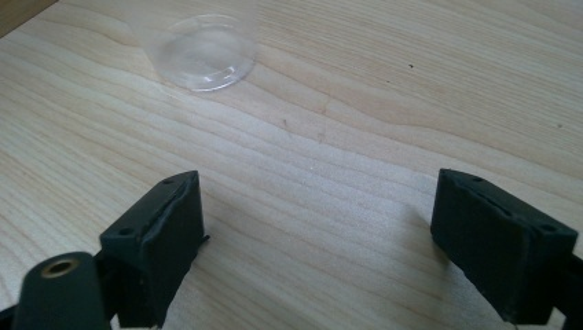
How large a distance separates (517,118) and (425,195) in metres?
0.059

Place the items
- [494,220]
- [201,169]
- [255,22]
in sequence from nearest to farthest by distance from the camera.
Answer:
[494,220] → [201,169] → [255,22]

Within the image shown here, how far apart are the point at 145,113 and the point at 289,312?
9.8 centimetres

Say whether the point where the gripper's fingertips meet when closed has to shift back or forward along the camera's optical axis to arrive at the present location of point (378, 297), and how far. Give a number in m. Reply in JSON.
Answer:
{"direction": "back", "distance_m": 0.020}

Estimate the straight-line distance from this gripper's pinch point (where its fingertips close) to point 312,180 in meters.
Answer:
0.001

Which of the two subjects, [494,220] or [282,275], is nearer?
[494,220]

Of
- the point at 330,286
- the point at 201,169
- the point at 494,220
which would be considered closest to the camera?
the point at 494,220

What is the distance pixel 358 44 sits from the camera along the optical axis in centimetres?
14.8

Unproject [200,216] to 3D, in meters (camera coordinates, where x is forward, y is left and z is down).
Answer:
(0.086, 0.026, 0.015)

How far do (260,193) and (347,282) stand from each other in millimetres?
42

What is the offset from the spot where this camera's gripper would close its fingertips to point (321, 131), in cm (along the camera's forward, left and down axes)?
(1.0, -0.4, -2.0)

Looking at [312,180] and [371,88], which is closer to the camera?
[312,180]

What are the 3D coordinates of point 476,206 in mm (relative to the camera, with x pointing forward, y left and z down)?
(70, -44, 10)

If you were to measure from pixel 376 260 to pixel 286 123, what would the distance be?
6.3 centimetres

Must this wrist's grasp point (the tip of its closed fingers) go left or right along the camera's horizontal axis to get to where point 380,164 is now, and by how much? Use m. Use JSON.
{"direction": "right", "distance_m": 0.026}

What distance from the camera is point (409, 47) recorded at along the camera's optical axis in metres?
0.147

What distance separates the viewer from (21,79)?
0.449 feet

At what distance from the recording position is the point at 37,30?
15.3 cm

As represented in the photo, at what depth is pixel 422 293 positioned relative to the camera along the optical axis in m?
0.093

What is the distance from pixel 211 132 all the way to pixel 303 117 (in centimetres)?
3.9

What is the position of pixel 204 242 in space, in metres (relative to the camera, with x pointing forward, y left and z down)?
(0.101, 0.029, 0.026)

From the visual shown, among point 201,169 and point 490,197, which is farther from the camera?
point 201,169

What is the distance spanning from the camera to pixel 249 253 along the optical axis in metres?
0.099

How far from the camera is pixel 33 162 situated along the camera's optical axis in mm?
115

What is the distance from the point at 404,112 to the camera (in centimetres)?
12.7

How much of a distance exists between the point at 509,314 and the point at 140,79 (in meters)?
0.154

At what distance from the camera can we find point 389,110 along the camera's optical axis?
0.419ft
